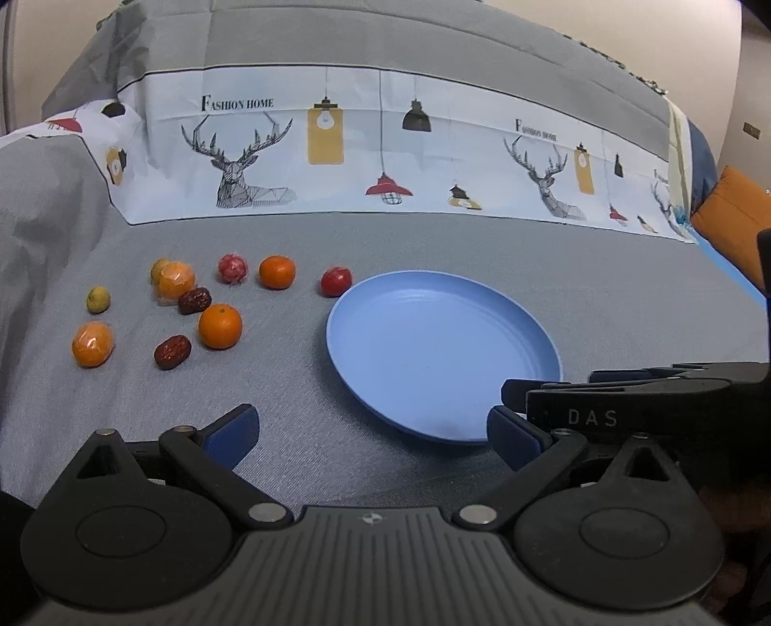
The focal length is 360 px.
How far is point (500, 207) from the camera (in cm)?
62.4
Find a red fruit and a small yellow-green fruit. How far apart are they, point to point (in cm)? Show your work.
Red fruit: at (231, 266), depth ≈ 33.7 cm
Small yellow-green fruit: at (97, 301), depth ≈ 27.5 cm
Difference across the image ≈ 13.4 cm
Depth difference = 33.7 - 27.5 = 6.2 cm
Distance = sqrt(difference across the image^2 + depth difference^2) = sqrt(13.4^2 + 6.2^2) = 14.8 cm
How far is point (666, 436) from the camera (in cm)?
9.3
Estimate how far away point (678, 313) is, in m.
0.442
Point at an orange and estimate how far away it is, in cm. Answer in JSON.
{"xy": [220, 327], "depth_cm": 26.8}
